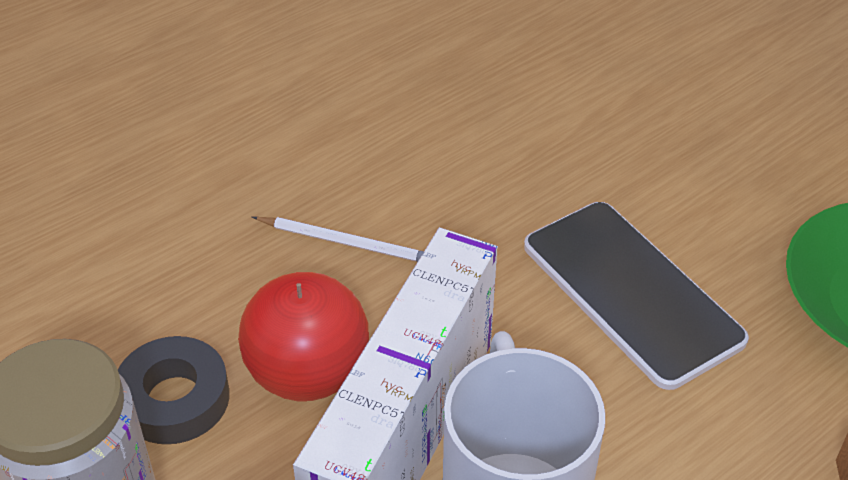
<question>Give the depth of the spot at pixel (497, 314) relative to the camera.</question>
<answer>78.6 centimetres</answer>
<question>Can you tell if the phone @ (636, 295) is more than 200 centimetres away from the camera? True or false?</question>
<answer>false</answer>
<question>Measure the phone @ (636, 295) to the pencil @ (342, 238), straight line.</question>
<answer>19.9 centimetres</answer>
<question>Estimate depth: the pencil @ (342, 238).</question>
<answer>82.3 centimetres</answer>
